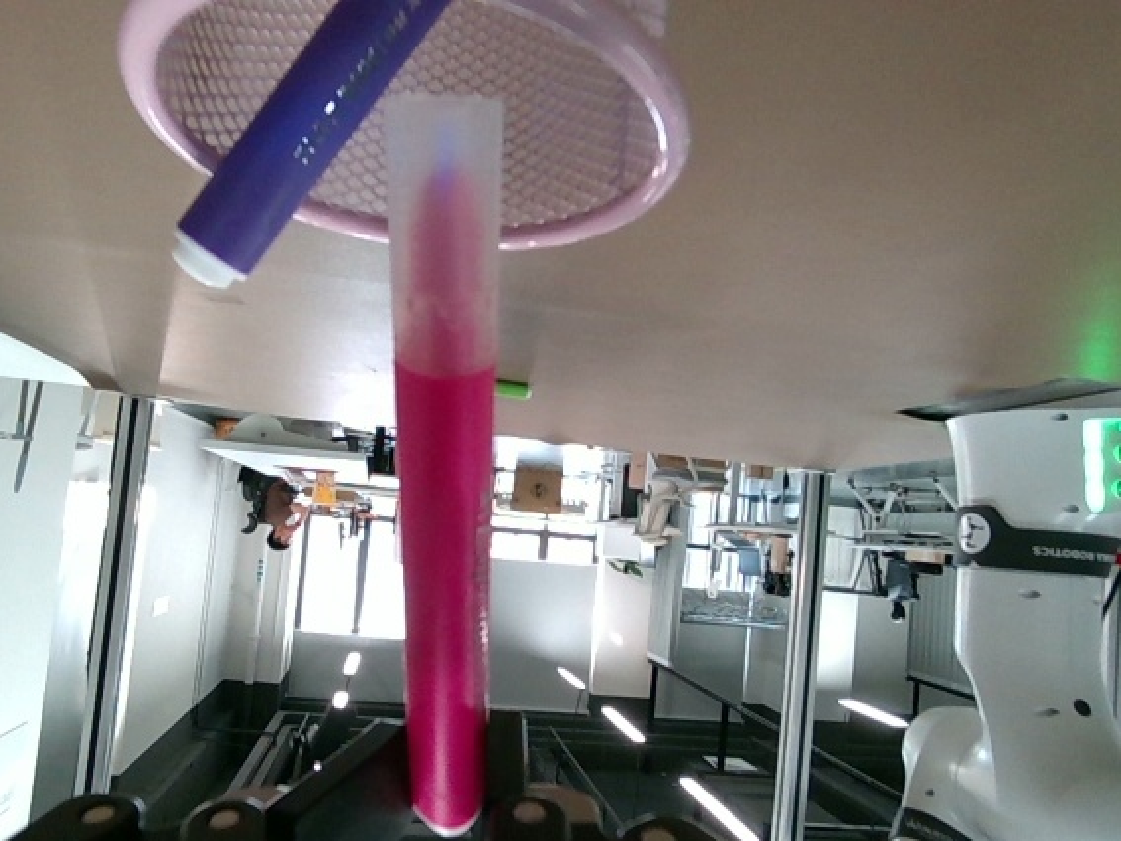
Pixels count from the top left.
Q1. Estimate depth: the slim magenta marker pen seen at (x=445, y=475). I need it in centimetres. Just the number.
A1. 10.8

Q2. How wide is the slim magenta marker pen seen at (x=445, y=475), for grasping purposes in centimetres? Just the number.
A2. 1.4

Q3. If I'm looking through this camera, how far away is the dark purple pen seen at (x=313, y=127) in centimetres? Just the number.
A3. 13.3

